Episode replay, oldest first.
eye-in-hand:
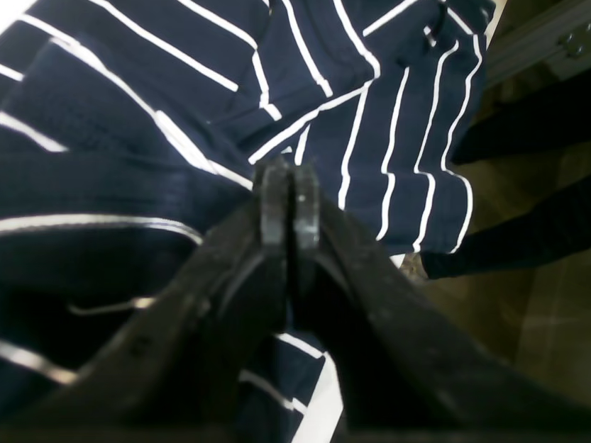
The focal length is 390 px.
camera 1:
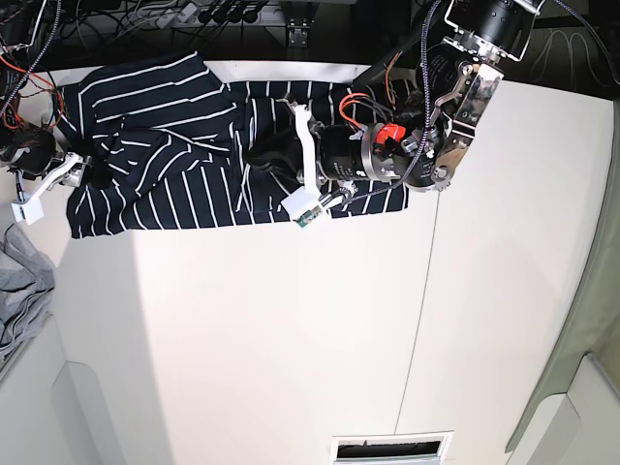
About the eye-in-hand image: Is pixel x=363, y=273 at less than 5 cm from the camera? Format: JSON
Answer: {"result": false}
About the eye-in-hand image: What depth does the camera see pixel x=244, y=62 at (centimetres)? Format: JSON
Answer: {"result_cm": 19.0}
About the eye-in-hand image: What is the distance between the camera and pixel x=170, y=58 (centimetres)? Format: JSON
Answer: {"result_cm": 17.3}
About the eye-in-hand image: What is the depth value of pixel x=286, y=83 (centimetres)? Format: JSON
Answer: {"result_cm": 19.7}
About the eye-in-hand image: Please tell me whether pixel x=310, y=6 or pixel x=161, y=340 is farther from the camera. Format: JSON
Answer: {"result": "pixel x=310, y=6"}
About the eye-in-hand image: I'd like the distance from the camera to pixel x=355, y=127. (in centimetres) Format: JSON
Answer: {"result_cm": 21.9}
